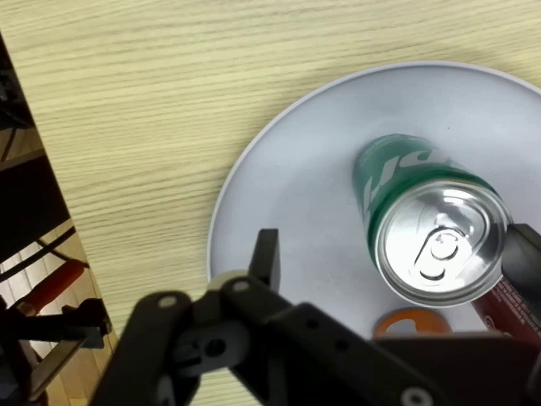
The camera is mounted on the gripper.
(1) Width across the lid seen at (439, 241), please. Measure in cm.
Solution: 4.9
(2) From the green soda can seen at (434, 212), how far is the round grey plate seen at (503, 127)? Measure in cm.
Solution: 12.3
(3) Can you see whether the lid seen at (439, 241) or the round grey plate is farther from the camera?
Solution: round grey plate
